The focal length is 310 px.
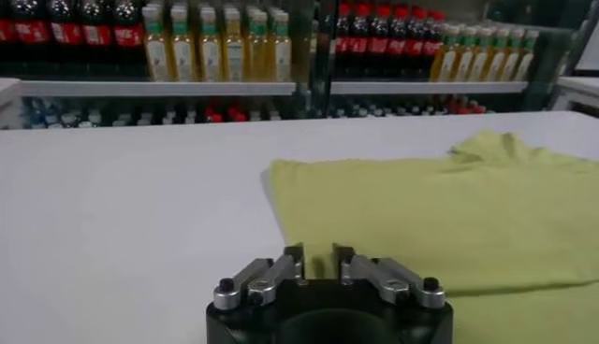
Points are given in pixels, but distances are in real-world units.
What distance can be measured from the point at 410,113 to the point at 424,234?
1.094 metres

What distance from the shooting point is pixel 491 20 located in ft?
4.620

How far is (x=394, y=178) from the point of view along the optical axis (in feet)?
1.238

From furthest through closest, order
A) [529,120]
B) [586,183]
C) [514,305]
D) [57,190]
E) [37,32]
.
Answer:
[37,32] > [529,120] > [586,183] > [57,190] > [514,305]

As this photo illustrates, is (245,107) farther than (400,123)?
Yes

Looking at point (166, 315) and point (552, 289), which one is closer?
point (166, 315)

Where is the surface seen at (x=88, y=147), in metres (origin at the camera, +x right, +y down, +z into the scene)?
(-0.264, -0.037, 0.382)

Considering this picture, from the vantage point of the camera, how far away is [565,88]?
1101 mm

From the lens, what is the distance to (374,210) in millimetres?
321

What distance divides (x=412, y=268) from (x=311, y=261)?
0.280 feet

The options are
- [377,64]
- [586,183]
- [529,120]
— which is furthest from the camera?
[377,64]

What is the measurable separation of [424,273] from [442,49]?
3.577ft

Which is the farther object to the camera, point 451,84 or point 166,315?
point 451,84

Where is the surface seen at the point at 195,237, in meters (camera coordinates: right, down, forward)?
(-0.090, 0.053, 0.267)

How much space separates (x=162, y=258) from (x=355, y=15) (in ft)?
3.219

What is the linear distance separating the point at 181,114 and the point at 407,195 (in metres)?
0.952

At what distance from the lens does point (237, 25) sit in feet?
2.926

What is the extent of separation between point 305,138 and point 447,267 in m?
0.262

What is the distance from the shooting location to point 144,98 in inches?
43.53

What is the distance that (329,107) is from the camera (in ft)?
4.184

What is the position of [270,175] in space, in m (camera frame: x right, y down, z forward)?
(-0.034, -0.002, 0.359)

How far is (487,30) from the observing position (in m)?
1.116

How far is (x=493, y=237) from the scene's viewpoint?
11.72 inches
